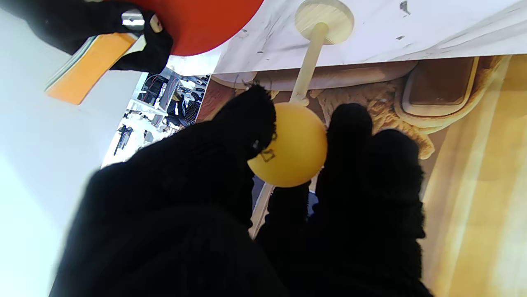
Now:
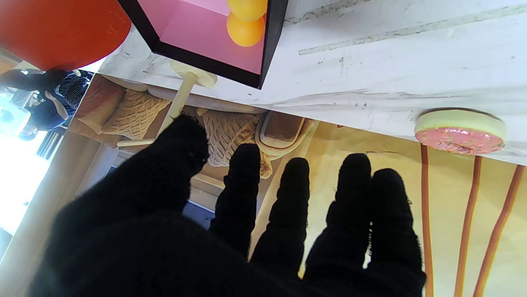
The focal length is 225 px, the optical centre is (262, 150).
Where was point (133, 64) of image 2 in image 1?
[249, 45]
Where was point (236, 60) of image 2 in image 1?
out of view
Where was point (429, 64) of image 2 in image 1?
out of view
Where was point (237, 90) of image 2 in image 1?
[383, 34]
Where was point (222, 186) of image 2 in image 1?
hidden
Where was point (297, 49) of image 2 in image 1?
out of view
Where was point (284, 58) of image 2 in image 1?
out of view
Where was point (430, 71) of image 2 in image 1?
out of view
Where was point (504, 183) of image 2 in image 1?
out of view
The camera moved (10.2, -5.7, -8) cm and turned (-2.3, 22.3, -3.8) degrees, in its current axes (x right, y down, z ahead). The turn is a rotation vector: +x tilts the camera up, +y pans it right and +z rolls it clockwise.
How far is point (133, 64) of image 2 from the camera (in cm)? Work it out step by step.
Match in image 1: (249, 45)
Lens distortion: small
Corrected for the turn = (249, 45) rotated by (2.3, -22.3, 3.8) degrees = (162, 18)
Parallax in y = 18 - 64 = -46 px
Pixels from centre = 18 - 150 = -132 px
Depth = (focal length * move down - pixels from centre * move ahead) / parallax = (225 * (-5.7) - (-132) * (-8)) / (-46) = (-1282.5 - 1056) / (-46) = -2338.5 / (-46) = 50.8 cm
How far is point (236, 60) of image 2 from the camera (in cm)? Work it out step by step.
Match in image 1: out of view, so can't triangulate
Depth by eye ≈ 24.9 cm
